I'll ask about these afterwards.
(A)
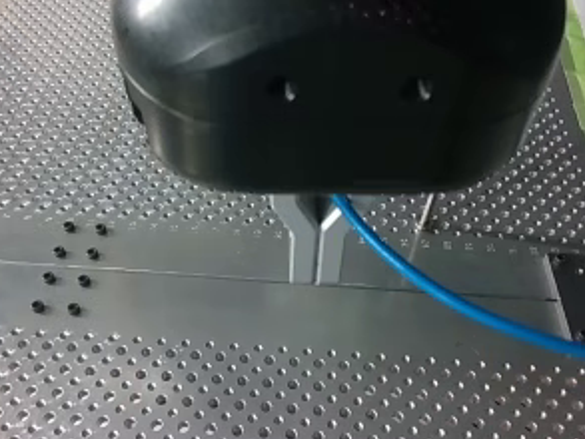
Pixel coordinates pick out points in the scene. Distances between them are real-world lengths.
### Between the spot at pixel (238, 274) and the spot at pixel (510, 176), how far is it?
approximately 12.2 inches

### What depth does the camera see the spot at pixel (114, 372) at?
approximately 18.6 inches

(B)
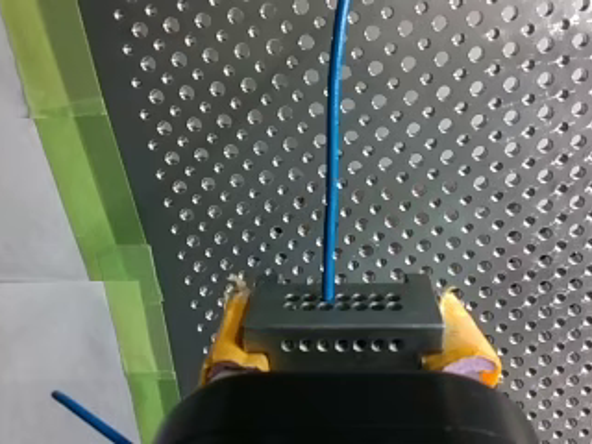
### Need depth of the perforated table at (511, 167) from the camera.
approximately 13.8 inches

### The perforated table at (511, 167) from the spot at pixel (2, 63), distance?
approximately 13.0 inches

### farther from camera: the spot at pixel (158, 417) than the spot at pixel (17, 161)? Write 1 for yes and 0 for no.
1

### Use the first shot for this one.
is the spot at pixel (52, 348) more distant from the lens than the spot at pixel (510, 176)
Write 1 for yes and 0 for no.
0

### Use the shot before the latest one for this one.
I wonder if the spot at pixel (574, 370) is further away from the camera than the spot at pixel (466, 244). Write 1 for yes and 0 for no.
0

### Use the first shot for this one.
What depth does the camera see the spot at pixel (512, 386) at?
approximately 18.9 inches

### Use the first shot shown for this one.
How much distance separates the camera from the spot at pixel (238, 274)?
approximately 21.3 inches

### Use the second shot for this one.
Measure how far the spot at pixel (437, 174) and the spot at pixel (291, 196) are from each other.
approximately 3.9 inches

